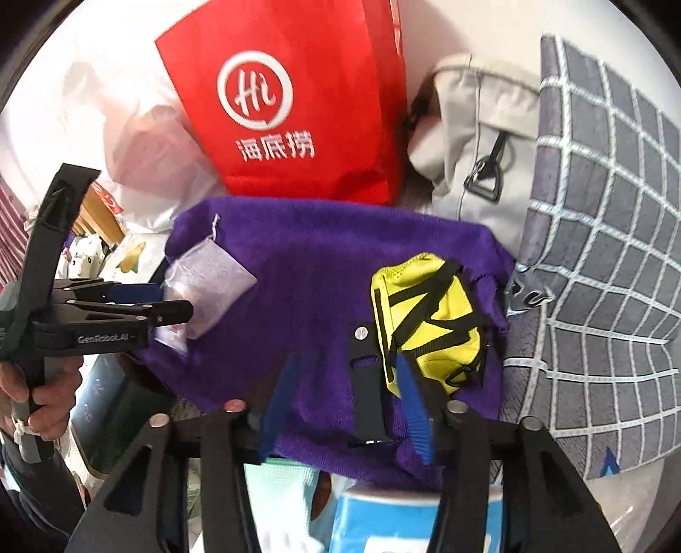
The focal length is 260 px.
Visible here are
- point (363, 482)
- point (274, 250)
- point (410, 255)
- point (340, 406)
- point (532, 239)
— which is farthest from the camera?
point (274, 250)

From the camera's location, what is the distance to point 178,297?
0.234 meters

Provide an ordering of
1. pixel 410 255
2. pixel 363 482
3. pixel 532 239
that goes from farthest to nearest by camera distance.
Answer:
pixel 410 255
pixel 532 239
pixel 363 482

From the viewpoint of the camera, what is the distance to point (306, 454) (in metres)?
0.132

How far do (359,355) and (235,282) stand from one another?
141 millimetres

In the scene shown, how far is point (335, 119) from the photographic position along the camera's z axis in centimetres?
19.0

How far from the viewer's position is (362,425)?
0.532 ft

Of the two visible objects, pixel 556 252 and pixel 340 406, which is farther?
pixel 340 406

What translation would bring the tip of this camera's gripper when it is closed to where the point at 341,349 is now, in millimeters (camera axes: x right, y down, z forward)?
(-5, 9, 69)

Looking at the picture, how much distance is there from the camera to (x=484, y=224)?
202mm

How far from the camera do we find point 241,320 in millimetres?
225

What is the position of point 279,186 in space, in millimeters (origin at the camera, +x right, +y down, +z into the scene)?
(-75, -116, 274)

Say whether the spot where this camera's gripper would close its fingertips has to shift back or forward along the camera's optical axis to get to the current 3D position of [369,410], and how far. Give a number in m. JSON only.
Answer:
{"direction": "forward", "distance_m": 0.038}

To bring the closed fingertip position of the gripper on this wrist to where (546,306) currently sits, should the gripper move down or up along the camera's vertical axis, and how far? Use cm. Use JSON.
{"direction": "up", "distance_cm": 2.5}

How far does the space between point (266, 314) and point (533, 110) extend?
0.280 m

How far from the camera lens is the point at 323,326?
0.212m

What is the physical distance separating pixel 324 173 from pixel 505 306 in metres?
0.202

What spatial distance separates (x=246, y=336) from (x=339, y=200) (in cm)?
16.4

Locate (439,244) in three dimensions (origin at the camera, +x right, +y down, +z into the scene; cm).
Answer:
(8.2, -3.9, 21.7)

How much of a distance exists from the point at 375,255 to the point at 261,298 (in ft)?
0.370

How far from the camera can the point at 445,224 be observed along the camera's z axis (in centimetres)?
21.3

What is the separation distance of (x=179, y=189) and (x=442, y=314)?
0.351 meters

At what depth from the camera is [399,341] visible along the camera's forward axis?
17.4 centimetres

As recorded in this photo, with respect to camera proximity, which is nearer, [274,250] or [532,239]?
[532,239]

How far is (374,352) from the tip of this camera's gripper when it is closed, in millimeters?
64

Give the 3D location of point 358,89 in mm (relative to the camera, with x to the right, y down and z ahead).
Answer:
(10, -156, 161)

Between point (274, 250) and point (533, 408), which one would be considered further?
point (274, 250)
